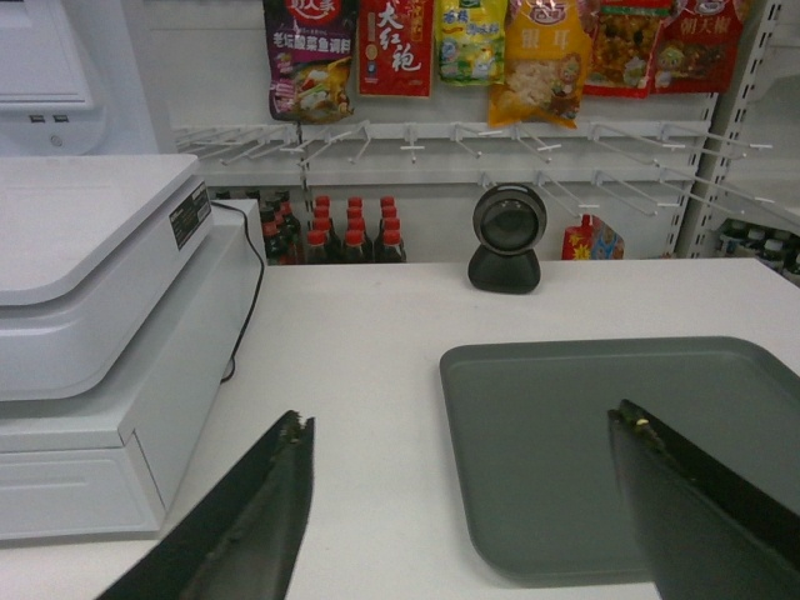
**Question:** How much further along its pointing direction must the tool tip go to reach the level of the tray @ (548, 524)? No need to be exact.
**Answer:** 6 in

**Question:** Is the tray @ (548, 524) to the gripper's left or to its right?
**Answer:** right

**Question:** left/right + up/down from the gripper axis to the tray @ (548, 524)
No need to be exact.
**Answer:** 4 in right and 10 in down

